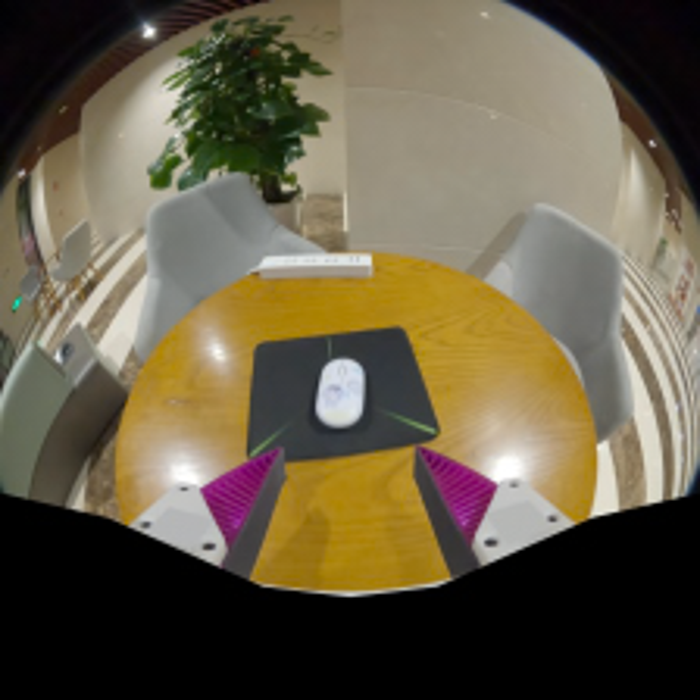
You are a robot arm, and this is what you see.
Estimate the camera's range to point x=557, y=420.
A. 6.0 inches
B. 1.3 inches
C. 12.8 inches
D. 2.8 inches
C
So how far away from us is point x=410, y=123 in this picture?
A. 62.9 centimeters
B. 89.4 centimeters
A
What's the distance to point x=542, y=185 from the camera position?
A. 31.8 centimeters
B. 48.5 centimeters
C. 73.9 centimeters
C
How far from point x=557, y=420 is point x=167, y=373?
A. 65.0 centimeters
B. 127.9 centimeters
A
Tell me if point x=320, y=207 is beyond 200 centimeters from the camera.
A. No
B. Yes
B
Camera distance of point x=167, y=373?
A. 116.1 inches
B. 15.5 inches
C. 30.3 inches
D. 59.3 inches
B
